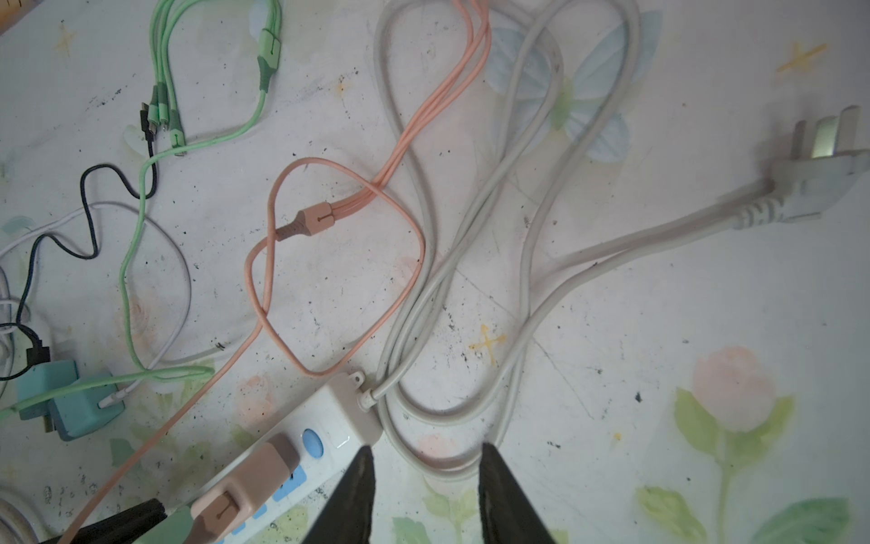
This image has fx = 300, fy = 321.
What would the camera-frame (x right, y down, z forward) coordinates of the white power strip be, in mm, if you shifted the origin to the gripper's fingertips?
(-66, 38, 113)
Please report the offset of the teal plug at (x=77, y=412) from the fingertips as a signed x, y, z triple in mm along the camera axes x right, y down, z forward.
(-310, 52, 175)
